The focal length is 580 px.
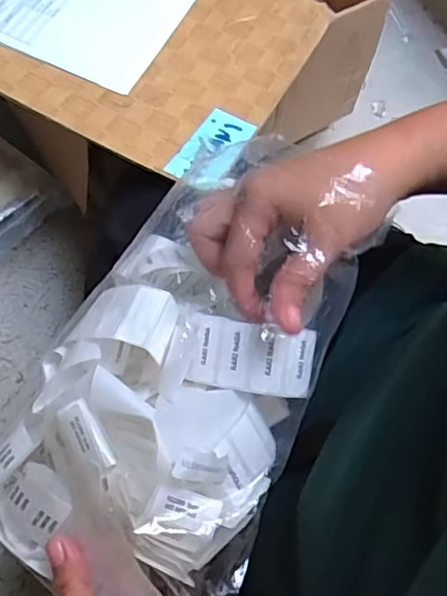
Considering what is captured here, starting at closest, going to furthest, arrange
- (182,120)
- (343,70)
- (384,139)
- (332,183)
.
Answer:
(332,183)
(384,139)
(182,120)
(343,70)

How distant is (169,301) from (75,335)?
0.059 meters

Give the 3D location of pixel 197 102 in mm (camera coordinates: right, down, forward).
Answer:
(-21, -153, 448)

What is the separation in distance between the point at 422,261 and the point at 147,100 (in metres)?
0.240

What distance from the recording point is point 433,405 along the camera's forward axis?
24.1 cm

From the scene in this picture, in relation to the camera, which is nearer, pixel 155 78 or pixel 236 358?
pixel 236 358

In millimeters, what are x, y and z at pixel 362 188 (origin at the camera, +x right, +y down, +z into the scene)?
(66, -52, 278)

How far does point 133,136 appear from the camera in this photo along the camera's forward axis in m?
0.424

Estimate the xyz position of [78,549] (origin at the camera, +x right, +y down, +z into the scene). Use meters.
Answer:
(-0.074, 0.127, 0.297)

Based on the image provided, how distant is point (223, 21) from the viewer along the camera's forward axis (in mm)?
490

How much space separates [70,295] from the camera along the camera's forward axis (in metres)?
0.604

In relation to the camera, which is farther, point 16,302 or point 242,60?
point 16,302

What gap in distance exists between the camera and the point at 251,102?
0.452m

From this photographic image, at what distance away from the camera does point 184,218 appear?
401 millimetres

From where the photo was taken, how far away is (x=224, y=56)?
18.67 inches

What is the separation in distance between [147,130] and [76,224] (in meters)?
0.214

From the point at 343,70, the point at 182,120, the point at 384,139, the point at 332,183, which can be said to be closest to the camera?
the point at 332,183

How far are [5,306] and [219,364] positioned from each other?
0.350 metres

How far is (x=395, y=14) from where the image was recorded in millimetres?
783

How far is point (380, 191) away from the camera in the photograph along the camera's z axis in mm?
282

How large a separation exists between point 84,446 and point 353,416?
0.449 ft

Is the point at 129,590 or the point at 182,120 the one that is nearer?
the point at 129,590

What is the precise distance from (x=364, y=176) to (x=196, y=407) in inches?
5.59
